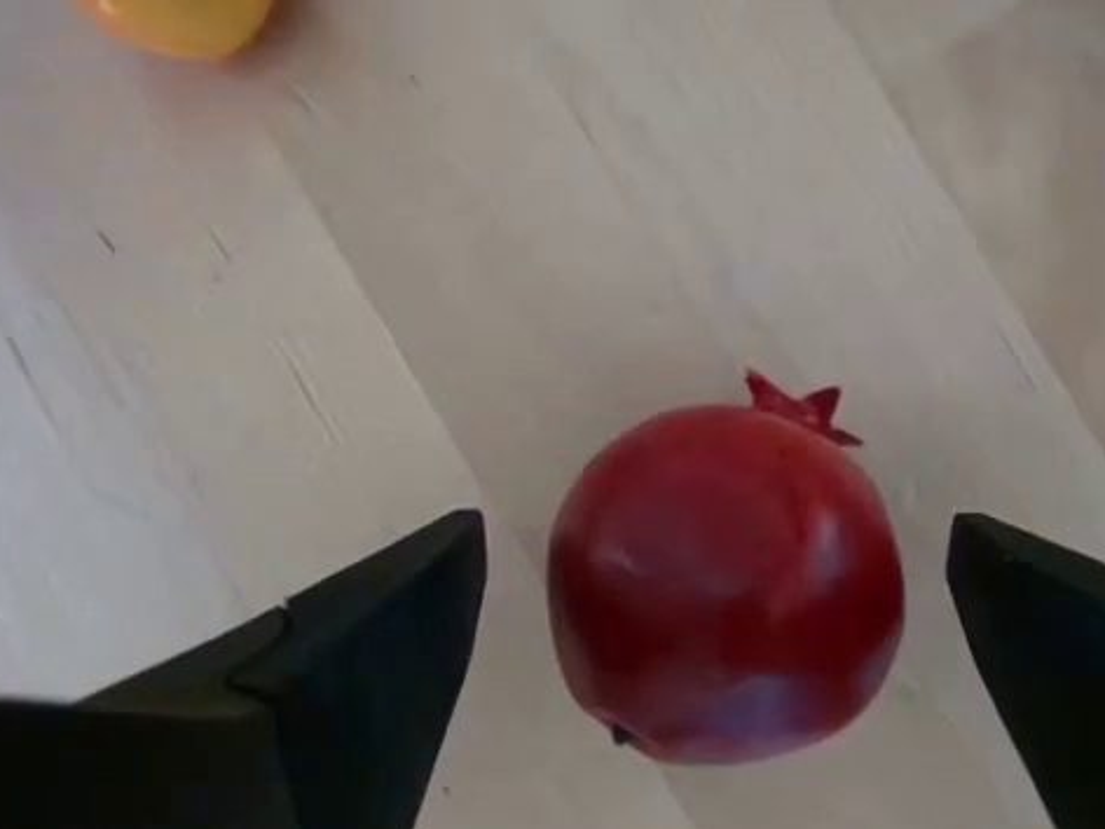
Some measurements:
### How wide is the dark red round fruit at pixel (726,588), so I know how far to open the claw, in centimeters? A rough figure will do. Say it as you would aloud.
Four centimetres

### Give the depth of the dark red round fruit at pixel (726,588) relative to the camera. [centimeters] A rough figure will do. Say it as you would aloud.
Nine centimetres

